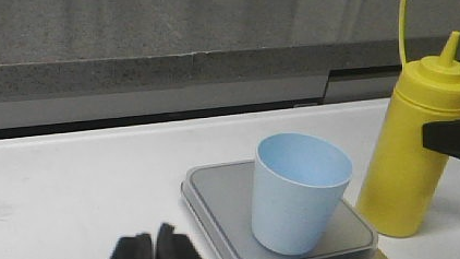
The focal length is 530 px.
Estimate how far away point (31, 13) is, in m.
0.73
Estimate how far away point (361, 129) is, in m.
0.72
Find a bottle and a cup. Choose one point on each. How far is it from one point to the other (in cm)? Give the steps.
Bottle: pixel (436, 87), depth: about 45.4 cm
Cup: pixel (302, 173), depth: about 46.5 cm
Gap across the image: about 13.1 cm
Depth gap = 46.5 - 45.4 = 1.1 cm
Total distance = sqrt(gap across the image^2 + depth gap^2) = sqrt(13.1^2 + 1.1^2) = 13.1 cm
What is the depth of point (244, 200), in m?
0.51
